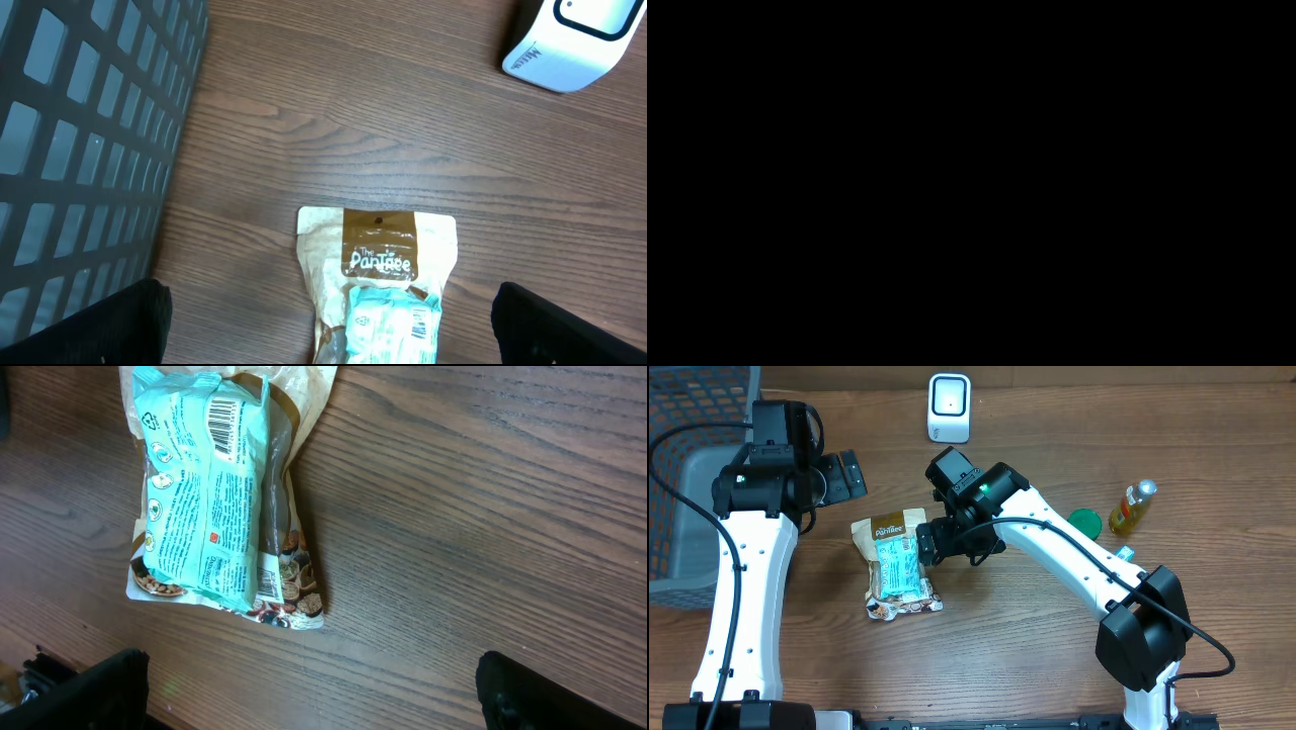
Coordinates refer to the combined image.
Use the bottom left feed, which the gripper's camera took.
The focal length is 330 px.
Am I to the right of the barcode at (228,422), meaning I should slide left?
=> Yes.
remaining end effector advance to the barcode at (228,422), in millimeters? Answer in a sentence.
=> Along the gripper's pointing direction, the barcode at (228,422) lies ahead of the fingertips by 88 millimeters.
